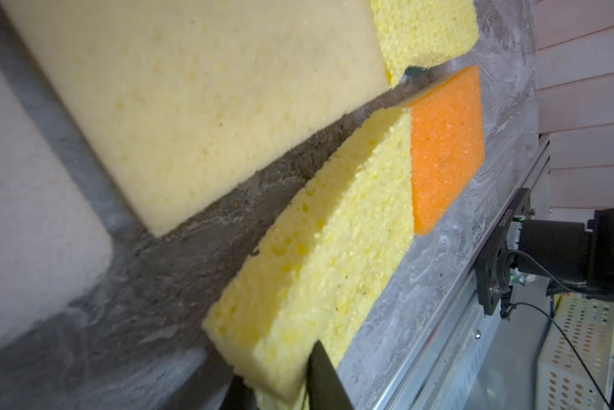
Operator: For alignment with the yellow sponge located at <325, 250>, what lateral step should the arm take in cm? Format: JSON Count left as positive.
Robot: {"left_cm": -1.2}
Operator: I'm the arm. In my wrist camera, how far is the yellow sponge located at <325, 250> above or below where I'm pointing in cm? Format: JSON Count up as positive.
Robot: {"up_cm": 4.1}
